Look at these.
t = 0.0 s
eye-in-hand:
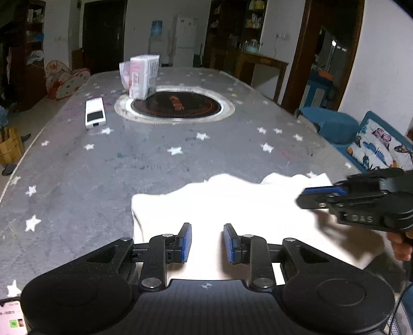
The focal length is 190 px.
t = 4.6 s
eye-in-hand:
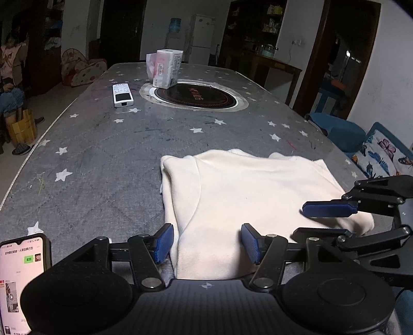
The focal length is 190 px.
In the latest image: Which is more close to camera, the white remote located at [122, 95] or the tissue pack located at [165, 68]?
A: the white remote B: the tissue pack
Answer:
A
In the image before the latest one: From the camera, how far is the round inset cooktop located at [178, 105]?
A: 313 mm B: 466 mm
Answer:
B
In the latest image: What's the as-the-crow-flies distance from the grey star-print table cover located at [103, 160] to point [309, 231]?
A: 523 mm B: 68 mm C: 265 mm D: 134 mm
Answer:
C
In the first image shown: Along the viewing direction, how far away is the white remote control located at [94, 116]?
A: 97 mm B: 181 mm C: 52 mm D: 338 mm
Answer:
D
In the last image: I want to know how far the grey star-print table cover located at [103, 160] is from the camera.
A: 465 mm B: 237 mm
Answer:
B
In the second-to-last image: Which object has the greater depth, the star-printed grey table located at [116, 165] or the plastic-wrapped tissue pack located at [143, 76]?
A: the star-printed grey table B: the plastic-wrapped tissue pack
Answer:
B
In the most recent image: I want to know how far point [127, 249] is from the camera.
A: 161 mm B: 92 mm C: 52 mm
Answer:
B
